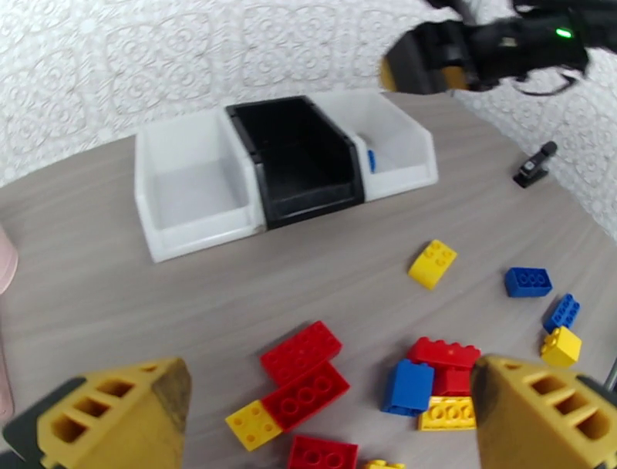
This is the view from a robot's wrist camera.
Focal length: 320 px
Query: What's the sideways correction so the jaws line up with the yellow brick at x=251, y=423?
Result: Roughly 5.6 cm left.
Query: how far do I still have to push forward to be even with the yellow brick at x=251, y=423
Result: Approximately 5.0 cm.
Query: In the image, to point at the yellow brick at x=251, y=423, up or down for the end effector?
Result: Down from the camera's view.
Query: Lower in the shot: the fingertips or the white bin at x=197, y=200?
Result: In the shot, the fingertips appear lower than the white bin at x=197, y=200.
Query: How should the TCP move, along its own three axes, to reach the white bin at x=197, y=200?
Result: Shift 15.6 cm left, 6.1 cm down and 28.6 cm forward.
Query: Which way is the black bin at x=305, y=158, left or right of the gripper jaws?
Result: Left.
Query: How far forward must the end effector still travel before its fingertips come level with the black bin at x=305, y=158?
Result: 38.5 cm or so.
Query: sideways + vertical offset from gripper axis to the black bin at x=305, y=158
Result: Go 2.8 cm left and 4.0 cm down.
